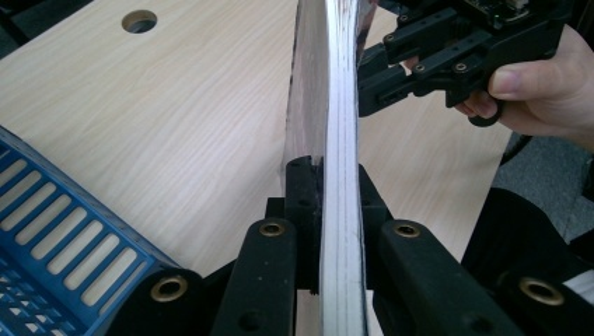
blue holder position in the image: (63,238)
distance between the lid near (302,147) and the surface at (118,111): Not in the image
